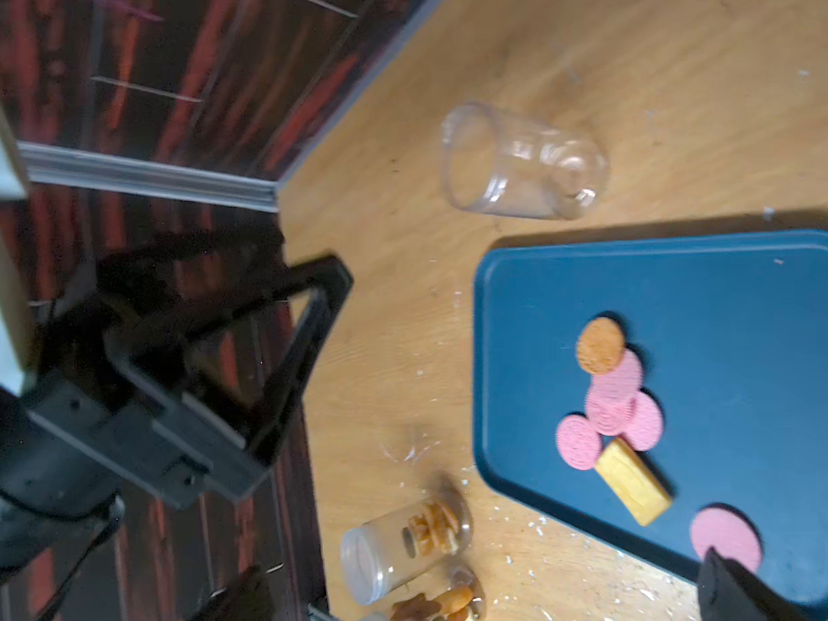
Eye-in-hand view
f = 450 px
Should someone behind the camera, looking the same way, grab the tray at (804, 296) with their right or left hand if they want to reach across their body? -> left
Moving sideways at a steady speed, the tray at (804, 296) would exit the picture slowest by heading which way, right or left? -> left
